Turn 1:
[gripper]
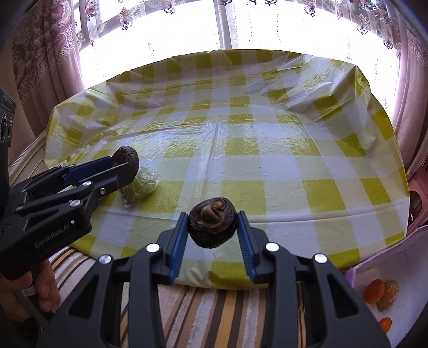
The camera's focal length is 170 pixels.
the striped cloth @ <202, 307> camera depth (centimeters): 11.8
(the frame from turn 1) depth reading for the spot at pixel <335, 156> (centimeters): 23.3
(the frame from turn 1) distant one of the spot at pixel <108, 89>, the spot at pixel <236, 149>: spot at pixel <108, 89>
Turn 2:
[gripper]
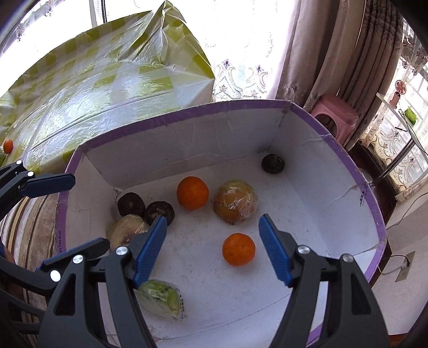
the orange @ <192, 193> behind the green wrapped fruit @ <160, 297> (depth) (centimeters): 8.4
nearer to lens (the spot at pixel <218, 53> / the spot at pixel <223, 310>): spot at pixel <223, 310>
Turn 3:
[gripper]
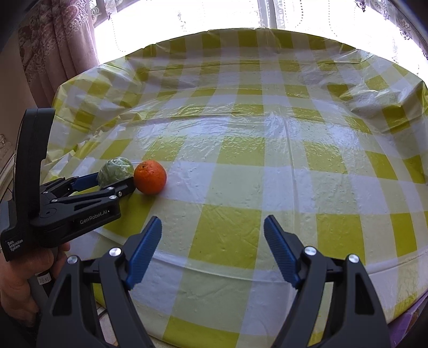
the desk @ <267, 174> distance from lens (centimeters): 17.3
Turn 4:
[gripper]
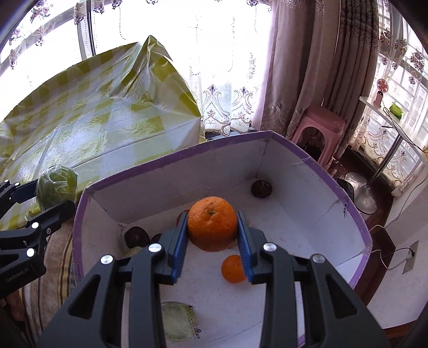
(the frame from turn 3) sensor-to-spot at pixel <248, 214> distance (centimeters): 14.7
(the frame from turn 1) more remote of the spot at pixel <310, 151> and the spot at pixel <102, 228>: spot at pixel <310, 151>
